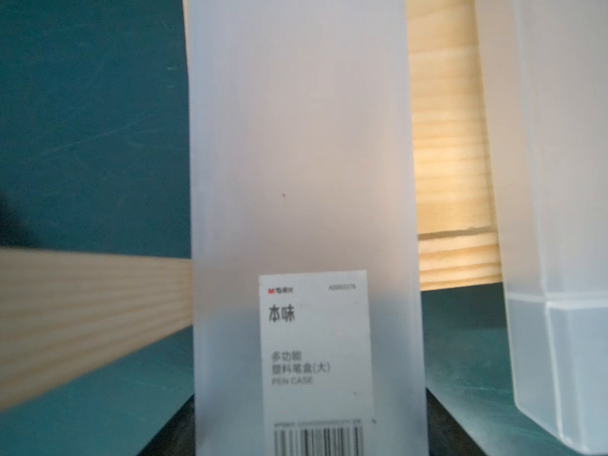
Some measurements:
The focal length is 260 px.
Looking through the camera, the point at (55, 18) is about 5.7 inches away.
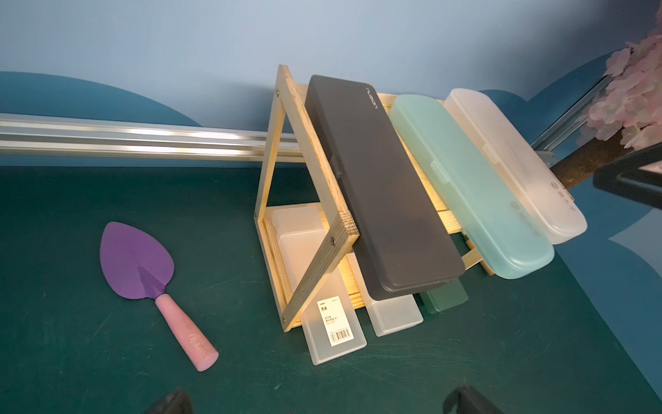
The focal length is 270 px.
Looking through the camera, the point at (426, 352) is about 15.5 inches away.
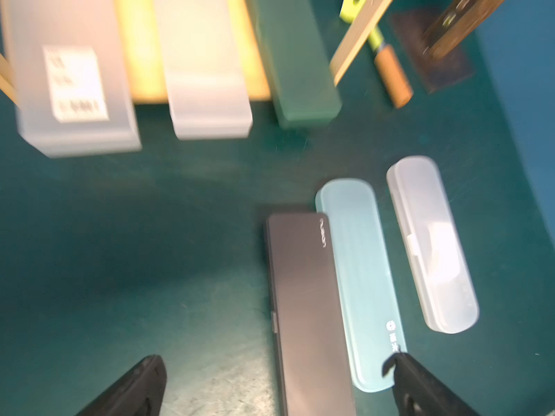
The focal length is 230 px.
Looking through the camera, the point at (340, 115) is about 12.3 inches away.
